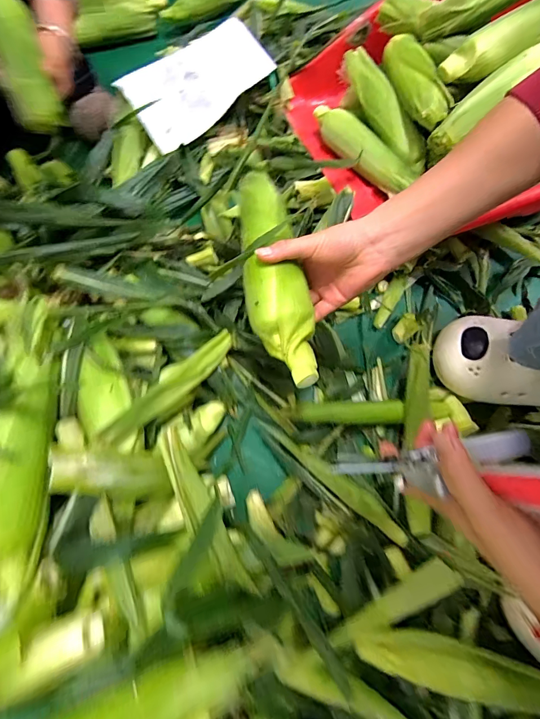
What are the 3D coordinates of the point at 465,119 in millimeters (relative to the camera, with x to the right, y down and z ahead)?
(258, -320, 450)

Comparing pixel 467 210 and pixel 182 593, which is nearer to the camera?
pixel 467 210

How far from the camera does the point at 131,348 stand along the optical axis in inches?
20.30

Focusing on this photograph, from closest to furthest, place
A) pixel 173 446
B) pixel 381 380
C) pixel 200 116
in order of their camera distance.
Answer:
pixel 173 446 → pixel 381 380 → pixel 200 116

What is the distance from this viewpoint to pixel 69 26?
0.48 metres

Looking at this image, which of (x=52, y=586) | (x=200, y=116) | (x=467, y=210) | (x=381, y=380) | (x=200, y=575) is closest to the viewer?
(x=467, y=210)

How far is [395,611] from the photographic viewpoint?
1.372 feet

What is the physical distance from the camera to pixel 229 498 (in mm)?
493

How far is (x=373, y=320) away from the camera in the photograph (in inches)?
21.89

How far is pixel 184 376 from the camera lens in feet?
1.52

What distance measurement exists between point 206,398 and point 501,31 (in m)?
0.63

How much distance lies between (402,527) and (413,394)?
15.5cm

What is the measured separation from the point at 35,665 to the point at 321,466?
30.7 cm

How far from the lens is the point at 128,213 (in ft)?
1.90

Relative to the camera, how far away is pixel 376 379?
52.8cm

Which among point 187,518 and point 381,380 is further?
point 381,380

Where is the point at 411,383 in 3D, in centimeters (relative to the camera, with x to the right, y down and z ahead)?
(17.3, 2.5, 45.8)

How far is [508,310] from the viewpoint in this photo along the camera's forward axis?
565 millimetres

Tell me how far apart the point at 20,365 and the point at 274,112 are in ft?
1.88

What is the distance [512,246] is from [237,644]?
65.8 cm

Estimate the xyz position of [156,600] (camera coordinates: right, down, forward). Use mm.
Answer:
(-110, 228, 385)

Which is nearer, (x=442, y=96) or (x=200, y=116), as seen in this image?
(x=442, y=96)

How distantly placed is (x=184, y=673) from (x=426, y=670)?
0.23m
